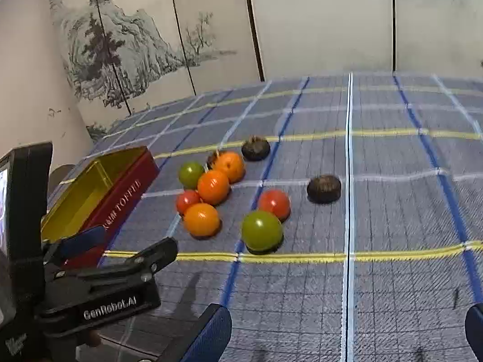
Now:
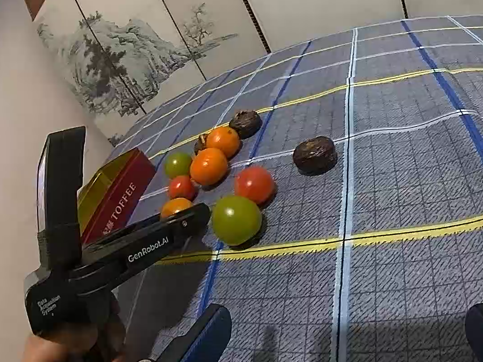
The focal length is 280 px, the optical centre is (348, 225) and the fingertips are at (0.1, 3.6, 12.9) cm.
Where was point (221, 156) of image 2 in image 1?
[226, 180]
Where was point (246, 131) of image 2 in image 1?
[257, 155]
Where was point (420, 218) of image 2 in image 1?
[404, 246]
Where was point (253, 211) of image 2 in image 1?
[277, 225]
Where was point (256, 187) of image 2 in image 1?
[278, 207]
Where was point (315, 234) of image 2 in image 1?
[325, 249]
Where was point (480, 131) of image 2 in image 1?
[450, 187]
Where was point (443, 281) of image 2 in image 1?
[420, 288]
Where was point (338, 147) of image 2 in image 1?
[342, 185]
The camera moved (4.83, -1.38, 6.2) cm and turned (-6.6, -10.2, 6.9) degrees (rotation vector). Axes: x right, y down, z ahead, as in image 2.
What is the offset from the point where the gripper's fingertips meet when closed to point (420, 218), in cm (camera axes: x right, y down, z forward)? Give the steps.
In image 1: (404, 246)
Lens distortion: small
Corrected for the turn = (404, 246) rotated by (6.6, 10.2, -6.9) degrees = (459, 204)
Parallax in x = 459 - 420 = 39 px
Pixels from centre = 459 - 348 = 111 px
Depth = (focal length * move right - pixels from centre * move ahead) / parallax = (280 * 4.83 - 111 * 6.2) / 39 = (1352.4 - 688.2) / 39 = 664.2 / 39 = 17.0 cm
Right of the camera = (x - centre x) * depth / focal length = (420 - 348) * 17.0 / 280 = 4.4 cm
Down from the camera = (y - centre y) * depth / focal length = (218 - 225) * 17.0 / 280 = -0.4 cm
Offset = (right, down, depth) - fingertips = (4.4, -0.4, 17.0) - (0.1, 3.6, 12.9) = (4.3, -4.0, 4.1) cm
Would closing now pinch that exact spot? no
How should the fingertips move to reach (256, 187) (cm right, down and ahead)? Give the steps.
In image 1: (278, 207)
Lens distortion: small
Corrected for the turn = (278, 207) rotated by (6.6, 10.2, -6.9) degrees = (325, 181)
Parallax in x = 325 - 256 = 69 px
Pixels from centre = 325 - 348 = -23 px
Depth = (focal length * move right - pixels from centre * move ahead) / parallax = (280 * 4.83 - (-23) * 6.2) / 69 = (1352.4 - (-142.6)) / 69 = 1495 / 69 = 21.7 cm
Right of the camera ~ -7.5 cm
Down from the camera ~ -3.0 cm
Offset = (right, down, depth) - fingertips = (-7.5, -3.0, 21.7) - (0.1, 3.6, 12.9) = (-7.6, -6.6, 8.8) cm
Would closing now pinch that exact spot? no
